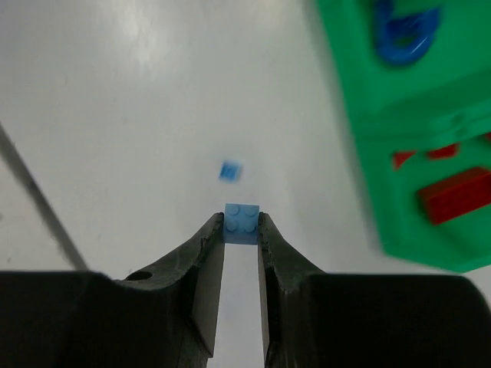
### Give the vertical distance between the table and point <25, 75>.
Its height is 0.0 centimeters.

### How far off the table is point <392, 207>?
It's 4.8 centimeters up.

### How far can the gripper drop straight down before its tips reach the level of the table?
I'd estimate 15.0 centimeters.

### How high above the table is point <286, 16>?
Its height is 0.0 centimeters.

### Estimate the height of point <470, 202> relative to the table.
It's 2.5 centimeters up.

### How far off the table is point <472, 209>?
It's 2.6 centimeters up.

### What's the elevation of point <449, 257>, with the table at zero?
Its height is 6.3 centimeters.

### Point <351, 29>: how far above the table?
It's 4.8 centimeters up.

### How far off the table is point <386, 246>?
It's 3.9 centimeters up.

